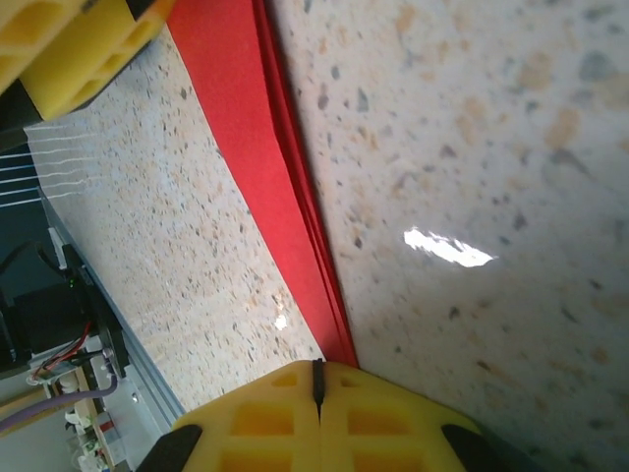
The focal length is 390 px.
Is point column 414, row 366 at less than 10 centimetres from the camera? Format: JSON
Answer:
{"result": true}
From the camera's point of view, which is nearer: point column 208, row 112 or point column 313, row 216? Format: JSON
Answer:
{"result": "point column 313, row 216"}
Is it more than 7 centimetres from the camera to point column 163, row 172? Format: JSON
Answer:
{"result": true}
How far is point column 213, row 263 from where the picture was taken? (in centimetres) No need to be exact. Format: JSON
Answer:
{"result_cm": 13}
